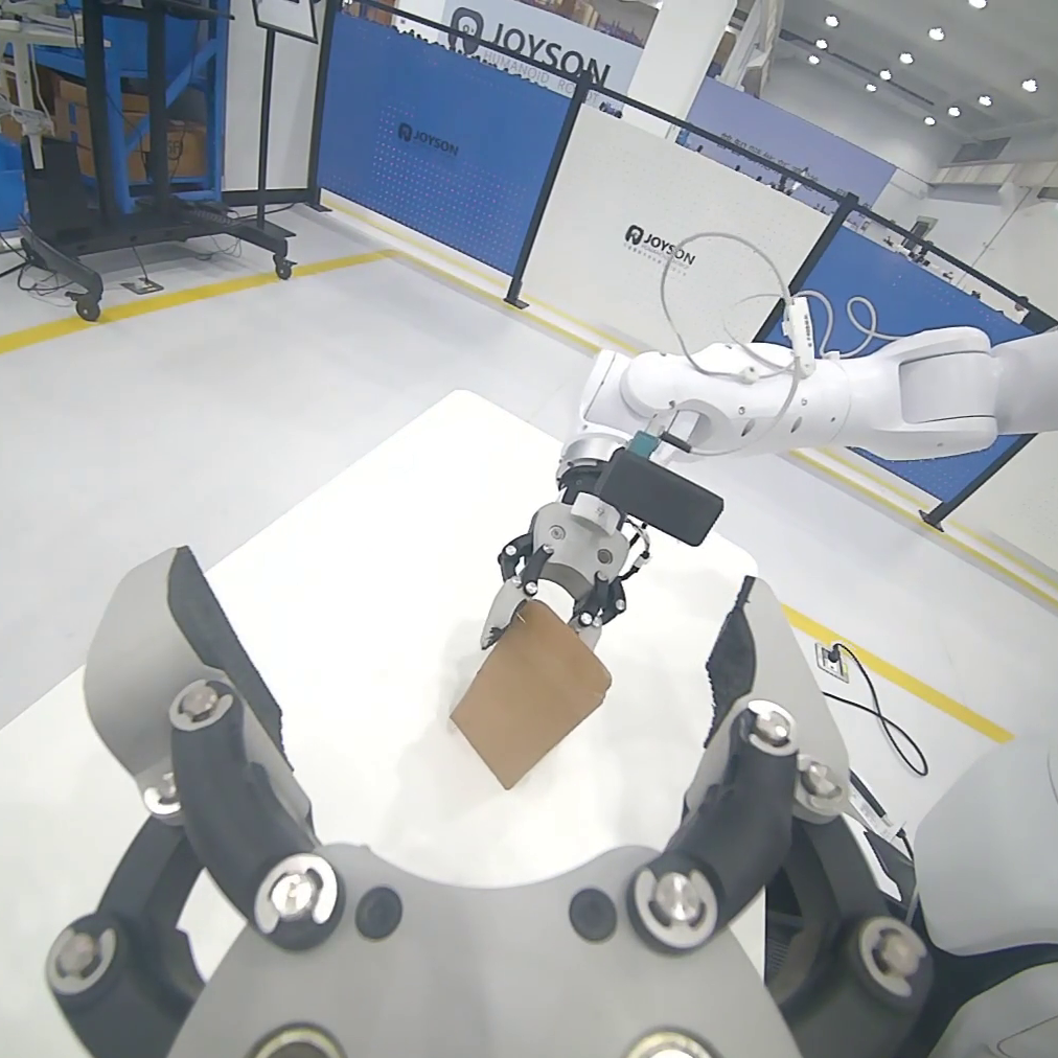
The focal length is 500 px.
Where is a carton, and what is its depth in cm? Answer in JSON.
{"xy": [534, 703], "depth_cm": 36.6}
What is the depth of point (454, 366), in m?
2.271
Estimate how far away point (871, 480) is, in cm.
299.4
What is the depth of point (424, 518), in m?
0.619
